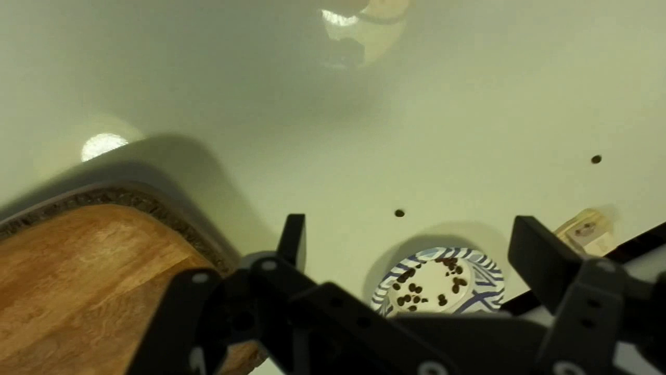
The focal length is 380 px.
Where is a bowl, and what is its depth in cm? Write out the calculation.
Position in the image: (486, 296)
Endpoints: (380, 283), (503, 277)
Apparent size = √((503 - 380)² + (283 - 277)²) = 123 px
Physical size ≈ 13.7 cm
Depth = focal length × physical size / apparent size = 380 × 13.7 / 123 = 42.3 cm
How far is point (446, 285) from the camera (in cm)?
45.4
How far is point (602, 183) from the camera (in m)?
0.41
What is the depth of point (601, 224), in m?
0.42
